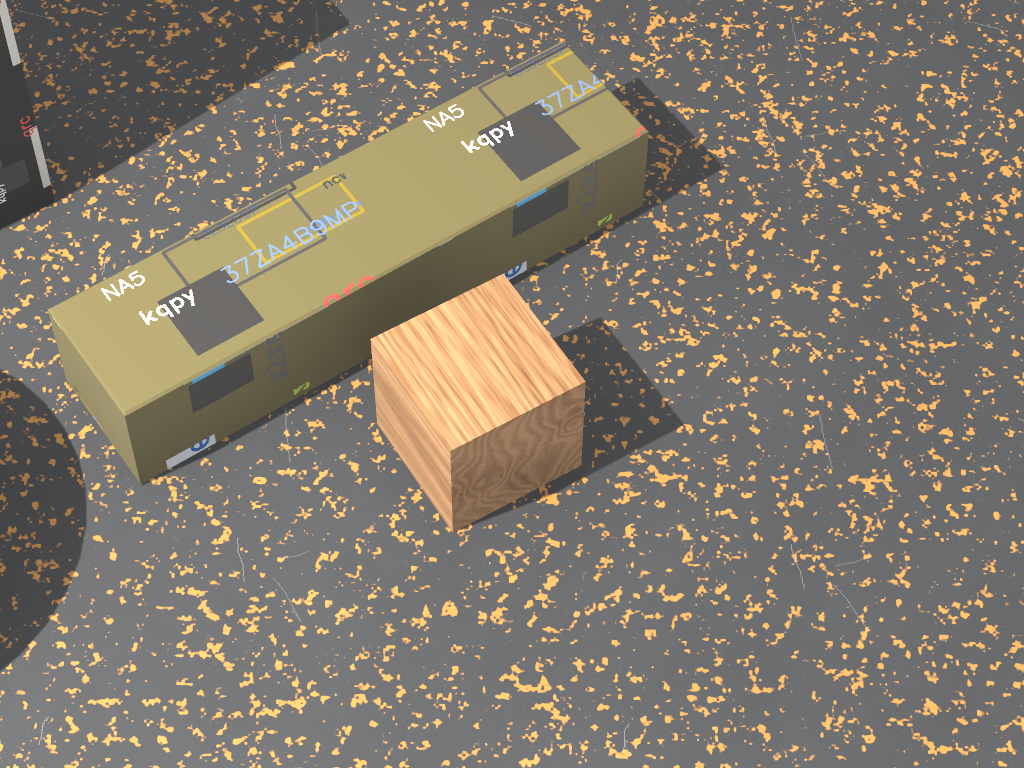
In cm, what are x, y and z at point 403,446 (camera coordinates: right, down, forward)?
(-3.3, 1.9, 71.8)

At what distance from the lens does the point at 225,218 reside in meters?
0.729

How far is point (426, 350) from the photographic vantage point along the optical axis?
69.4 cm

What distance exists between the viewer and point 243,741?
674 mm

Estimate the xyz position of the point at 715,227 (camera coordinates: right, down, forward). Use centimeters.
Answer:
(6.6, -5.1, 77.7)

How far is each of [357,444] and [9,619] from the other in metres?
0.116

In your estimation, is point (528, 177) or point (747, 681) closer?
point (747, 681)

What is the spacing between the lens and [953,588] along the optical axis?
0.703 m

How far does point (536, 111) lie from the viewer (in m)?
0.754

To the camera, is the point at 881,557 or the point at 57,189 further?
the point at 57,189

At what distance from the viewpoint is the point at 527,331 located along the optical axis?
69.8 centimetres

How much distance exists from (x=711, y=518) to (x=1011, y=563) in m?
0.089

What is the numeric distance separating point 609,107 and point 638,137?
0.014 metres

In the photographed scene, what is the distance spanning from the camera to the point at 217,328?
706mm

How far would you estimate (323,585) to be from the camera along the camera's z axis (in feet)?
2.305

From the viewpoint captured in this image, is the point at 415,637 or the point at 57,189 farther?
the point at 57,189

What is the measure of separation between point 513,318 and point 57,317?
0.443 ft
